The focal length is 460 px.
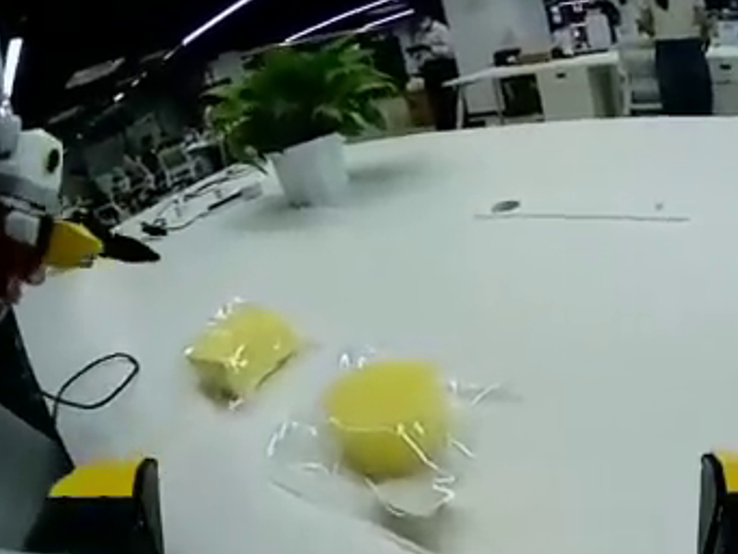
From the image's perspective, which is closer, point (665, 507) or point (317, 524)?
point (665, 507)

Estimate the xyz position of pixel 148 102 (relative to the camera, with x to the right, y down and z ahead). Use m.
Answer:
(-2.983, -2.236, 5.217)

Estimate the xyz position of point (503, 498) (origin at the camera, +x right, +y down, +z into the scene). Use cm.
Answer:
(7.2, 12.7, 22.8)

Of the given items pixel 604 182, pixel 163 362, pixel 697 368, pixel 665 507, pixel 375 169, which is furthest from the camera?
pixel 375 169

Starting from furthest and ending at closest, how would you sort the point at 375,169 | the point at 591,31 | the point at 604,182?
the point at 591,31 → the point at 375,169 → the point at 604,182

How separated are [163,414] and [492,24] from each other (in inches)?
214.77

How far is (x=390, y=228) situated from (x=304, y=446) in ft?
1.343

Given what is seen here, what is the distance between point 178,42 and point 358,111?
18.884 feet

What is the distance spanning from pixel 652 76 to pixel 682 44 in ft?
1.484

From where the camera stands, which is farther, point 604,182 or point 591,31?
point 591,31

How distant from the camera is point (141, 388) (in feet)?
1.513

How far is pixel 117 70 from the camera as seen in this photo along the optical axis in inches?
193.24

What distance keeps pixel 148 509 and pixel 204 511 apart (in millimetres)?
232

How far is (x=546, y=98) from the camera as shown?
2.864 m

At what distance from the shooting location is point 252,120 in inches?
32.77

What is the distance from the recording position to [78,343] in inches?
25.66

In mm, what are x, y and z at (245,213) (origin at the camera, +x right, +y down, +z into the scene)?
(-294, -148, 1048)

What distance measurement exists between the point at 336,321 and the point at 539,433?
256 millimetres

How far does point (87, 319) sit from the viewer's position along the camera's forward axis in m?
0.739

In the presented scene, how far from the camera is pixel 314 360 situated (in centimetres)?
41.7

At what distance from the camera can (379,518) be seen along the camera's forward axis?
0.244 m

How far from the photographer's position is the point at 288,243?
2.466 ft

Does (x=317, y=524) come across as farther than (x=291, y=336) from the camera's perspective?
No
